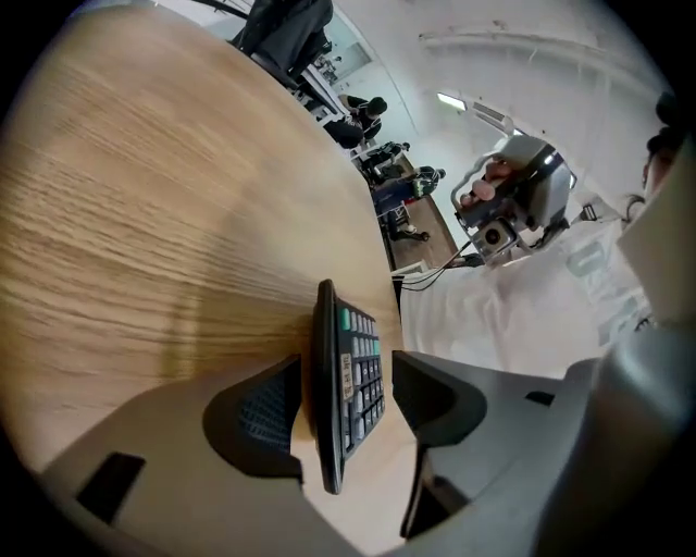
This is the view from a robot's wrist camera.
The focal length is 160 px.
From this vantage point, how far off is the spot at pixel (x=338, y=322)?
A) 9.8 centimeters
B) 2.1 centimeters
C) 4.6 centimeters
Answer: A
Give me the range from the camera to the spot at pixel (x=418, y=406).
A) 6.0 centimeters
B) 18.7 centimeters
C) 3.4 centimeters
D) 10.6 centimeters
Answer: A
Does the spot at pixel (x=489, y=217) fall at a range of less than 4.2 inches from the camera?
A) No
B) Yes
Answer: A
